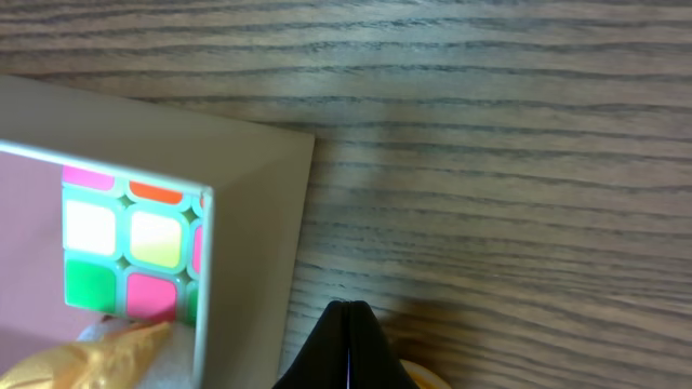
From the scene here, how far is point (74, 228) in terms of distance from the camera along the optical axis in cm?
9.8

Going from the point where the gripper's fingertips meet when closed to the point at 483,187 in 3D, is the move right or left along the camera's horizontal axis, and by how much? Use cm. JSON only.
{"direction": "right", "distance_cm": 5.6}

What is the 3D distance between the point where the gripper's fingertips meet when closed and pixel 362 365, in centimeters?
3.5

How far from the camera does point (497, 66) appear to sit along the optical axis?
5.05 inches

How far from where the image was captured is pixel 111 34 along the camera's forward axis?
14.0 centimetres

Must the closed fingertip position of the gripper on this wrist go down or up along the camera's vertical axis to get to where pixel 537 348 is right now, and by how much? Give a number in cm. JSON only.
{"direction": "down", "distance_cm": 3.4}

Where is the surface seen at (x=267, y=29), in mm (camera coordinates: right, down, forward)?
(-29, -62, 133)

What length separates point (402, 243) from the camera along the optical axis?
0.487 ft

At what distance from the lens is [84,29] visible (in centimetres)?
14.0

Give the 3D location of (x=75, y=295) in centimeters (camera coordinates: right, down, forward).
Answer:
(-8.0, 3.1, 10.3)

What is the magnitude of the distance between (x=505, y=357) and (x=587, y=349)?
1.36 inches

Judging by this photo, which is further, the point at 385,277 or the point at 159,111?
the point at 385,277

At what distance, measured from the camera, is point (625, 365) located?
152mm

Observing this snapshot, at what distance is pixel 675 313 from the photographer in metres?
0.14

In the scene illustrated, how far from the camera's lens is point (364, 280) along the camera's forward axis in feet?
0.51

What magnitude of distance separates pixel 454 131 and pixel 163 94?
11.8 centimetres

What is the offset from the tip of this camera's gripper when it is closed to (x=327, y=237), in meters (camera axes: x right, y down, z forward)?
(-0.007, -0.016, 0.057)

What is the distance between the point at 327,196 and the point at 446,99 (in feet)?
0.20

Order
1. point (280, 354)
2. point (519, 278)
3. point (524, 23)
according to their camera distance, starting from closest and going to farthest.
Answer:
point (524, 23) → point (519, 278) → point (280, 354)

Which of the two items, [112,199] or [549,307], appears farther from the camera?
[549,307]

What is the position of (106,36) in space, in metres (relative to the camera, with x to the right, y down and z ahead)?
(-0.095, -0.063, 0.140)

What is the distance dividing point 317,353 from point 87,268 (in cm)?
7.9

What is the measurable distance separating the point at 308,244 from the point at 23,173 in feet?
0.44

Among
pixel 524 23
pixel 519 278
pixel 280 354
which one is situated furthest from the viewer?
pixel 280 354

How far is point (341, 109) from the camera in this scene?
0.14m
